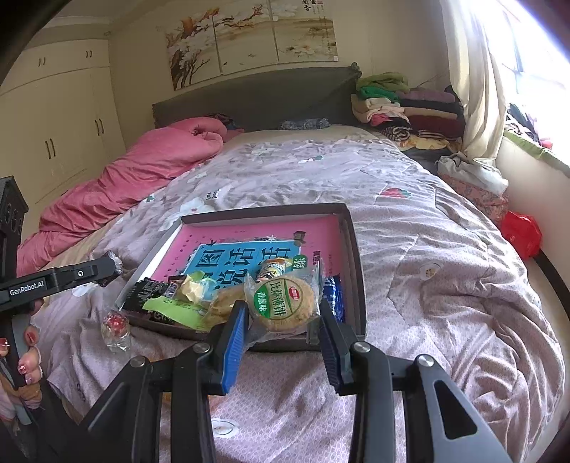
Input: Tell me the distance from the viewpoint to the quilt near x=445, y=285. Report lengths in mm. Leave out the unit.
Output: 211
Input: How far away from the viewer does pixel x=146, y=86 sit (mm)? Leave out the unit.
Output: 1660
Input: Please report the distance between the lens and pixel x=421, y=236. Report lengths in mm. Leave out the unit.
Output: 271
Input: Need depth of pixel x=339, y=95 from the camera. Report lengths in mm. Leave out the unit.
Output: 1565
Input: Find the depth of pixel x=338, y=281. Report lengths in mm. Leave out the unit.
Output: 217
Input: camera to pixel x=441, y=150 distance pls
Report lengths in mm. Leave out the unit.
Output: 1182
